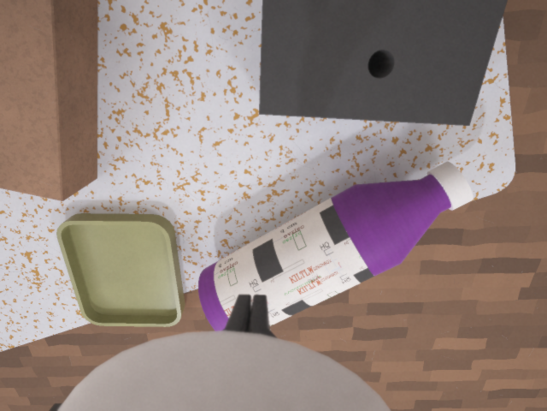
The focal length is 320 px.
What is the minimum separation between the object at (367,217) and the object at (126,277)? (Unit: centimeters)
3cm
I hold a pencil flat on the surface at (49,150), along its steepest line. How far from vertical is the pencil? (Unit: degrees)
90 deg
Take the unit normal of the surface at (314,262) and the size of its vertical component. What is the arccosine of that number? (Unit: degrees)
25 deg
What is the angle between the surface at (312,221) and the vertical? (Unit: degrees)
15 deg
